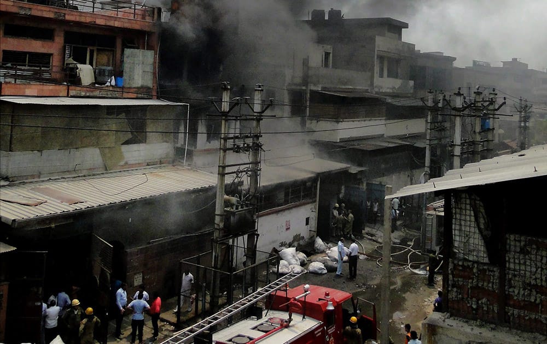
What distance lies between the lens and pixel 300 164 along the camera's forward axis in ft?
70.9

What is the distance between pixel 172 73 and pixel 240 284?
882 centimetres

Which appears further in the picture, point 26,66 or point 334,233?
point 334,233

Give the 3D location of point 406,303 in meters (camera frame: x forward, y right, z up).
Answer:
(13.97, 3.98, -3.95)

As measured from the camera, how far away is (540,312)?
6.08 metres

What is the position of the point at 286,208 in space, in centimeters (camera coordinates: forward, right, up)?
(1814, 52, -144)

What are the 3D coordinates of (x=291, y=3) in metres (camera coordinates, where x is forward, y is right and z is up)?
(26.38, 1.01, 9.57)

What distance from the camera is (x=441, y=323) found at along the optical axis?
21.3 ft

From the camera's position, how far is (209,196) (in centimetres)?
1524

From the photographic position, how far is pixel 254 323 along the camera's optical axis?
8.51 meters

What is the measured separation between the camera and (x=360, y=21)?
1289 inches

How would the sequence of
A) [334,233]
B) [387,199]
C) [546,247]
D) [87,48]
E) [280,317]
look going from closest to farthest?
[546,247]
[387,199]
[280,317]
[87,48]
[334,233]

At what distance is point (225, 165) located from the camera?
12.0 meters

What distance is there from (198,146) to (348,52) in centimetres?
1783

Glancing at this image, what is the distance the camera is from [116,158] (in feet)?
51.1

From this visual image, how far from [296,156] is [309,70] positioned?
5.46 metres

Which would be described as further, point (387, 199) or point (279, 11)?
point (279, 11)

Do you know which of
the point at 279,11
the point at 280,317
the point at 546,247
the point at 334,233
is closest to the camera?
the point at 546,247

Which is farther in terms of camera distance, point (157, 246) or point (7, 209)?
point (157, 246)

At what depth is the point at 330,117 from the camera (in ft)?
83.9

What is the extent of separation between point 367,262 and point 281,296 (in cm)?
919

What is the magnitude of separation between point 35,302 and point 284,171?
11.5m

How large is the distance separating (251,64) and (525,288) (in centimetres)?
1904
